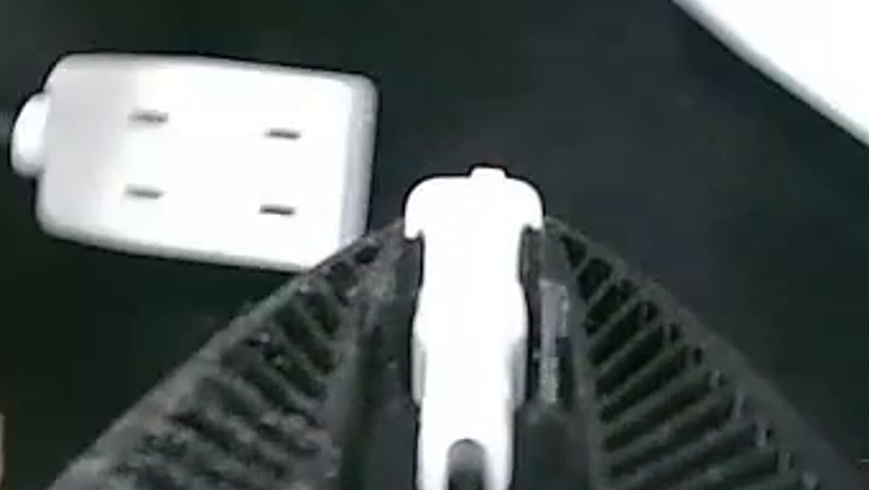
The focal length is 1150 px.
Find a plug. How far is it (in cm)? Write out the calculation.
Location: (475, 358)
Edges: (412, 345), (526, 339)
Apparent size = √((526 - 412)² + (345 - 339)²) = 114 px
True size ≈ 1.2 cm
Depth = focal length × true size / apparent size = 1150 × 1.2 / 114 = 12.1 cm
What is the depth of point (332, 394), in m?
0.101
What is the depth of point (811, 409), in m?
0.189
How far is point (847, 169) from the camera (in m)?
0.187
